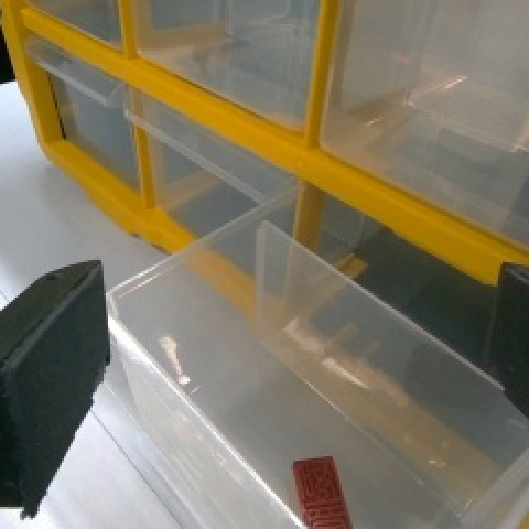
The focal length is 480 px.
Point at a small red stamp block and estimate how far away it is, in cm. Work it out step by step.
Location: (320, 494)
Opposite edges: (299, 501), (341, 489)
Size in the image = sqrt((341 - 299)**2 + (501 - 489)**2) = 44 px
Real size ~ 1.5 cm
Depth = focal length * real size / size in the image = 480 * 1.5 / 44 = 16.4 cm
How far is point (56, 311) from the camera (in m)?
0.08
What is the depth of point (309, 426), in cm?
22.7
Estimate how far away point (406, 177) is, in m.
0.16
